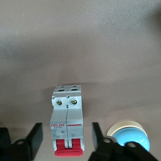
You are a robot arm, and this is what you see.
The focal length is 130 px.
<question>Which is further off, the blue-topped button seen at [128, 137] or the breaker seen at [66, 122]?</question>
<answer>the blue-topped button</answer>
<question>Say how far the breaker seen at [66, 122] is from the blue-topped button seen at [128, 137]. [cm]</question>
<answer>about 11.0 centimeters</answer>
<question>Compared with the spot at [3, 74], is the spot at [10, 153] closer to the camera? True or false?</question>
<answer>true</answer>
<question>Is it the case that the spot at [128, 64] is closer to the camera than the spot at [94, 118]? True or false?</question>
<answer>true</answer>
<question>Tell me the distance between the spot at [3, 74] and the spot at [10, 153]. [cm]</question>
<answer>about 12.6 centimeters</answer>
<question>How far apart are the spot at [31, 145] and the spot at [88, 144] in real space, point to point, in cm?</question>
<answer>about 14.4 centimeters</answer>
